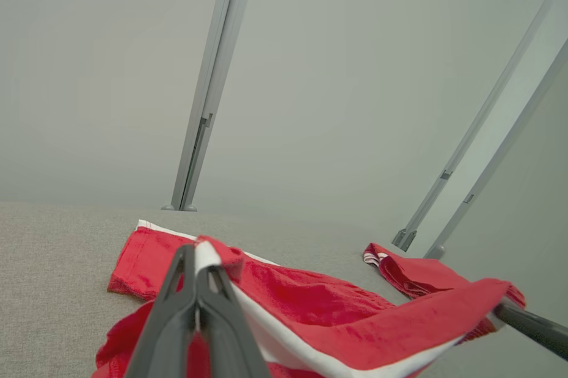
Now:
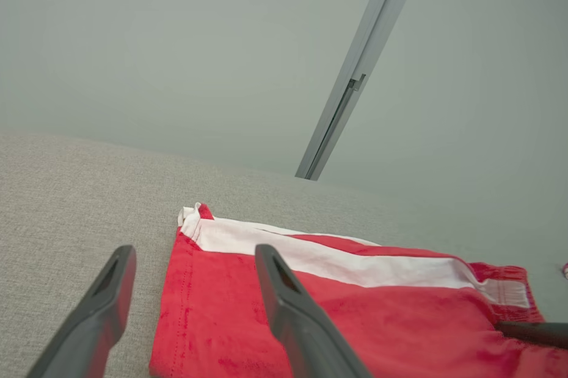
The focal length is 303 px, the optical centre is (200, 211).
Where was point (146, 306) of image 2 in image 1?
out of view
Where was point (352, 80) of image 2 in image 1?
[202, 118]
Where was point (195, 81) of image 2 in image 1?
[58, 126]
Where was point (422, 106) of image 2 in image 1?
[262, 134]
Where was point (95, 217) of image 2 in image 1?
out of view
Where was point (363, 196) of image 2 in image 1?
[214, 220]
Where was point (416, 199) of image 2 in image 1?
[273, 208]
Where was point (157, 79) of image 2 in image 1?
[18, 127]
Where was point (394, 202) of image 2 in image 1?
[239, 221]
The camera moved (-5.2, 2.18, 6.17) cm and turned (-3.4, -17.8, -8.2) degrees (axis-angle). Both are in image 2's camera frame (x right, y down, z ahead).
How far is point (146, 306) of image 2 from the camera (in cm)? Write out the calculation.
Same point in image 1: out of view, so can't triangulate
Depth ≈ 19.9 cm
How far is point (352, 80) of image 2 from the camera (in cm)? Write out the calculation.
Same point in image 1: (202, 118)
Lens distortion: small
With the camera's turn undone = (202, 118) rotated by (3.4, 17.8, 8.2) degrees = (316, 100)
Parallax in x = 316 − 352 = -36 px
Pixels from centre = 316 − 200 = 116 px
Depth = (focal length × move right − pixels from centre × move ahead) ÷ parallax = (303 × (-5.2) − 116 × 6.17) ÷ (-36) = (-1575.6 − 715.72) ÷ (-36) = -2291.32 ÷ (-36) = 63.6 cm
